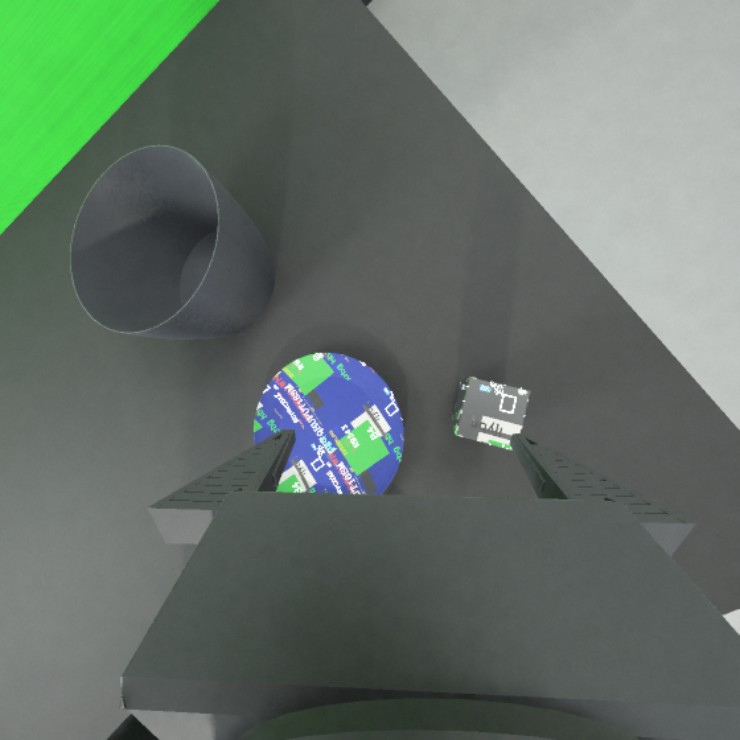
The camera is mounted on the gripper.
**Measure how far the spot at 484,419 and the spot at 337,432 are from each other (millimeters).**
166 mm

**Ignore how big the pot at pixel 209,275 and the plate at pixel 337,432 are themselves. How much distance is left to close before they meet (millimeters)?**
69 mm

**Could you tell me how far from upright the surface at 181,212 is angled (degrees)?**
11 degrees

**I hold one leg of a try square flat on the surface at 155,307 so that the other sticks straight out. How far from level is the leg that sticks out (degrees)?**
12 degrees

